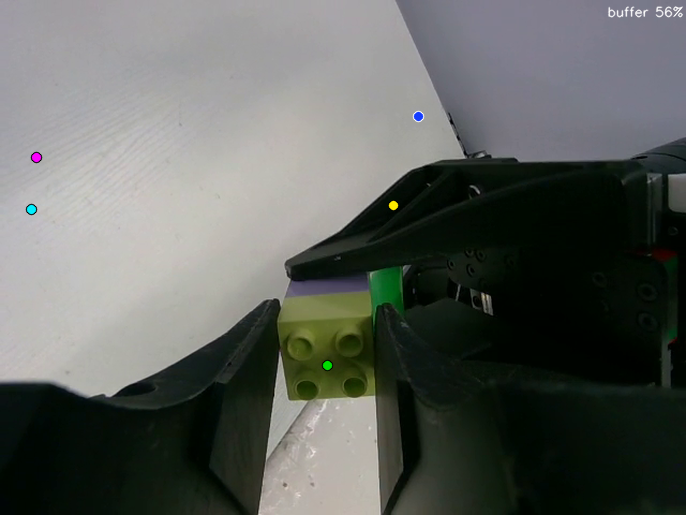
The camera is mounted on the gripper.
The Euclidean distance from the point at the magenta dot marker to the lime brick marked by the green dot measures 27.6 centimeters.
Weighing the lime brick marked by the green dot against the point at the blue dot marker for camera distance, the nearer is the lime brick marked by the green dot.
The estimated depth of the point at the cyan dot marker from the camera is 28.4 centimeters.
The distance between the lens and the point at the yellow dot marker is 18.4 centimeters.
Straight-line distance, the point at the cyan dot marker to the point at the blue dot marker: 48.1 centimeters.
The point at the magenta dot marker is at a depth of 28.7 centimeters.
